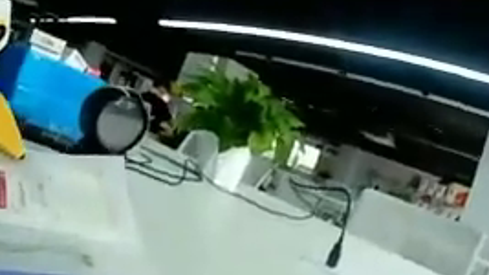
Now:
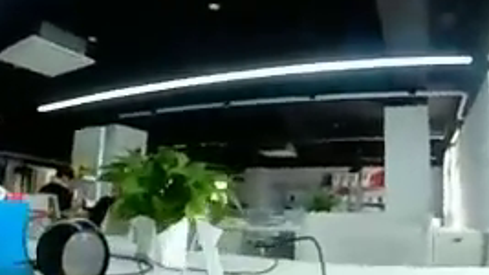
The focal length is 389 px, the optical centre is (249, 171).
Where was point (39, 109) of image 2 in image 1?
[159, 22]
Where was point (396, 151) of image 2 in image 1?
[486, 177]
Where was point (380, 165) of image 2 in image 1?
[467, 186]
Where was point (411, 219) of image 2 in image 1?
[465, 230]
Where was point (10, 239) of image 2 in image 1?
[75, 108]
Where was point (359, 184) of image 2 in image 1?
[444, 197]
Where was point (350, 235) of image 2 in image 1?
[402, 224]
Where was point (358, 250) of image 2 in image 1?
[403, 240]
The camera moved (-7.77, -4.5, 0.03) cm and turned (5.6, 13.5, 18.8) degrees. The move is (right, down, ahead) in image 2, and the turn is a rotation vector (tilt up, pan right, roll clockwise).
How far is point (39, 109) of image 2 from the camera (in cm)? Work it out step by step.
Match in image 1: (159, 22)
Lens distortion: too large to triangulate
Depth ≈ 505.7 cm
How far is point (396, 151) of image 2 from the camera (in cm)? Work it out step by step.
Match in image 1: (486, 177)
Lens distortion: too large to triangulate
Depth ≈ 522.7 cm
